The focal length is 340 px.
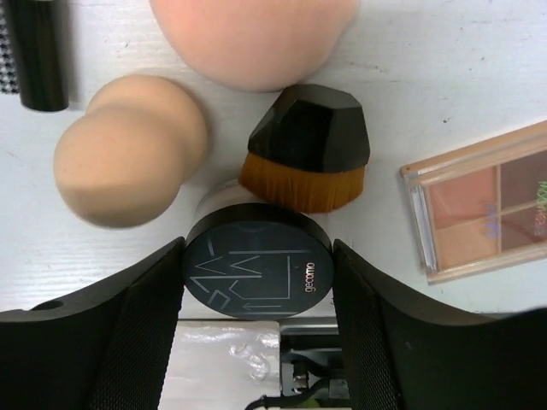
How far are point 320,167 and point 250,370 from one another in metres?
0.180

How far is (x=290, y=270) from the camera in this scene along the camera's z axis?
0.414 ft

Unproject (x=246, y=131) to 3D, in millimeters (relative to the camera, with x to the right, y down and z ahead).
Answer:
(-10, -29, 126)

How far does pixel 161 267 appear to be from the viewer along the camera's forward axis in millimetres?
111

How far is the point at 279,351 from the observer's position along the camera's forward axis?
0.706 feet

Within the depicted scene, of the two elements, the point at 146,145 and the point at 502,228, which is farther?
the point at 502,228

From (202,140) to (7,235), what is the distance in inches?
4.71

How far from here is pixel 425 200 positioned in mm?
139

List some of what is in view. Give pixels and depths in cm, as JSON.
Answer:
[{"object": "compact", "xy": [256, 273], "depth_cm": 12.7}, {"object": "palette", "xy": [487, 205], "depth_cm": 14.1}, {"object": "brush", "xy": [308, 145], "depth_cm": 10.5}]

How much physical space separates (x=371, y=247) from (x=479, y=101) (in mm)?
77

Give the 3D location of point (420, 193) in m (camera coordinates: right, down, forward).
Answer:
(0.061, -0.007, 0.138)

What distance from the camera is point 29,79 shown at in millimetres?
107

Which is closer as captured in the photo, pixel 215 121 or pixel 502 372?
pixel 502 372

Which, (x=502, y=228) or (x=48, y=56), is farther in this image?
(x=502, y=228)

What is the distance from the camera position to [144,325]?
3.84 inches

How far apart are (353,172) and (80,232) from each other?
0.130 m

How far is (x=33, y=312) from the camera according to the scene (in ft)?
0.229

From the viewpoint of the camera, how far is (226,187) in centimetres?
13.4
